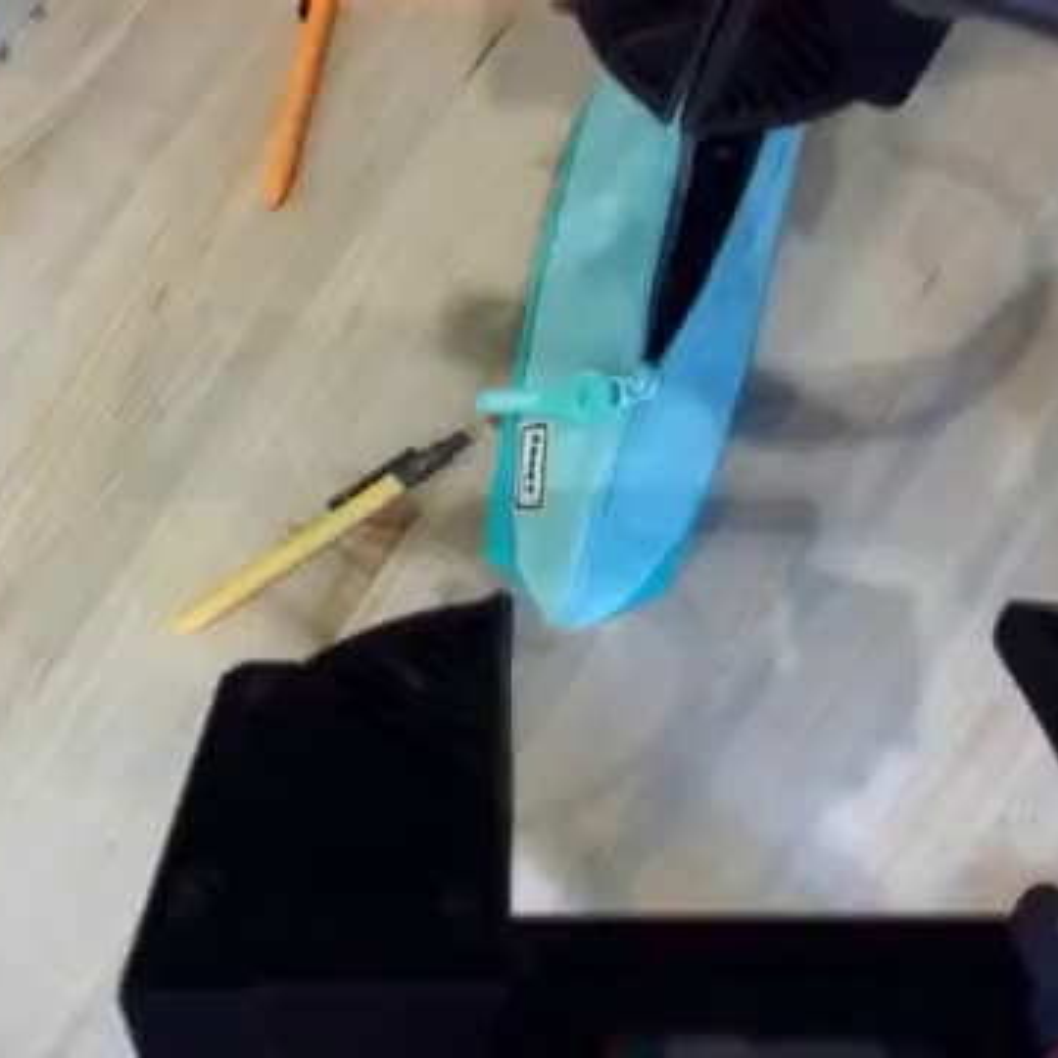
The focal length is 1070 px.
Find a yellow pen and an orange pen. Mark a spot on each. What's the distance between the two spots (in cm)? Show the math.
Yellow pen: pixel (415, 465), depth ≈ 44.1 cm
Orange pen: pixel (304, 101), depth ≈ 45.6 cm
Gap across the image ≈ 16.4 cm
Depth gap = 45.6 − 44.1 = 1.5 cm
Distance = √(gap across the image² + depth gap²) = √(16.4² + 1.5²) = 16.5 cm
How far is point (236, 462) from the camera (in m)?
0.45
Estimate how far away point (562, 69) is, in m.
0.46
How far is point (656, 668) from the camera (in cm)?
44.0
